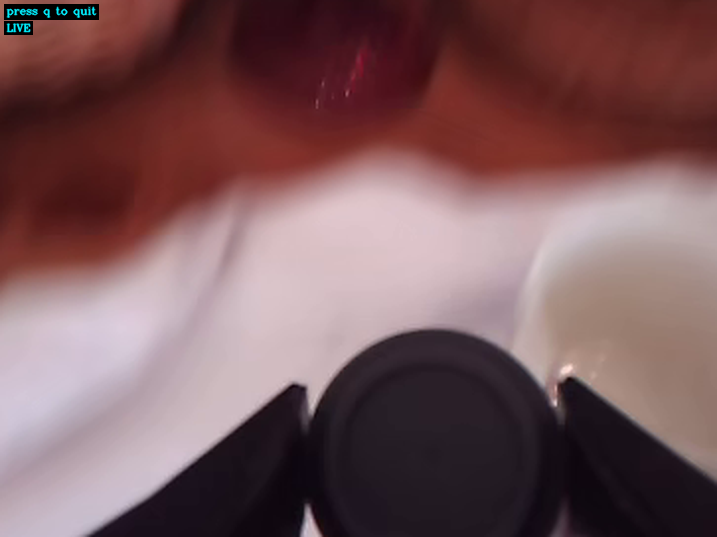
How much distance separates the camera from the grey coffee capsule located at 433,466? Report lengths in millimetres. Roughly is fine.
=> Approximately 112 millimetres.
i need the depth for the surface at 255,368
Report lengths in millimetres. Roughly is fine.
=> Approximately 361 millimetres.
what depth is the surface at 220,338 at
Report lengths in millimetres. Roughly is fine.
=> Approximately 367 millimetres.
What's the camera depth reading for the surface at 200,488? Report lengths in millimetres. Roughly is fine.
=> Approximately 101 millimetres.
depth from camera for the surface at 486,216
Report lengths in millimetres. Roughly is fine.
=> Approximately 424 millimetres.
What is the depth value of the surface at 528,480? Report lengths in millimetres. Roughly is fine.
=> Approximately 110 millimetres.
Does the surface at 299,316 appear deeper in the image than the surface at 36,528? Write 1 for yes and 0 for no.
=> 1
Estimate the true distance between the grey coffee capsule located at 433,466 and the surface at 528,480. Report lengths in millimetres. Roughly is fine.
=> Approximately 12 millimetres.
